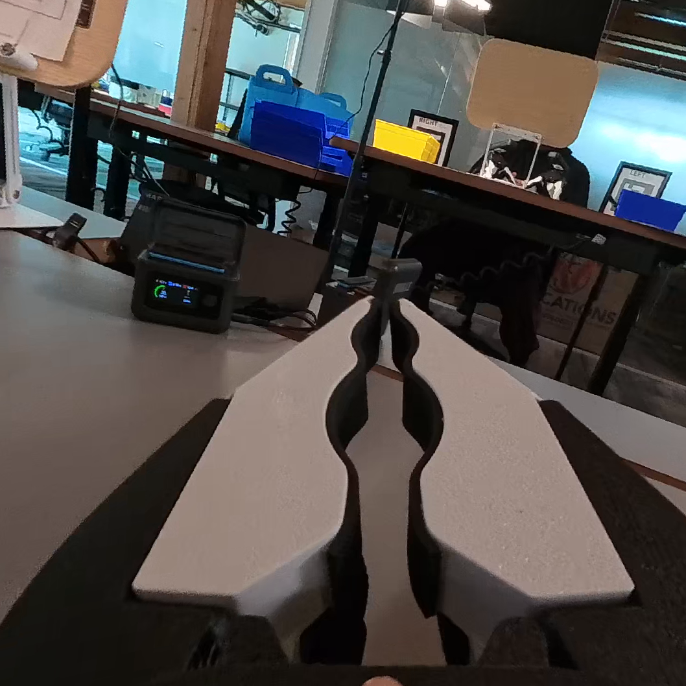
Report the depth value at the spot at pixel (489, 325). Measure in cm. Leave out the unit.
346.3

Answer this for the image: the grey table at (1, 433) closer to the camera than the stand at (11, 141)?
yep

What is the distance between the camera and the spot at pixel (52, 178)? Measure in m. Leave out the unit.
4.392

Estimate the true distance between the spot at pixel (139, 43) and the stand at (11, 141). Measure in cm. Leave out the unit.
464.2

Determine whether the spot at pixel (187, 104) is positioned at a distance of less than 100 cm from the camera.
nope

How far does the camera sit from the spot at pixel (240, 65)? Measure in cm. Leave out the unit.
421.2

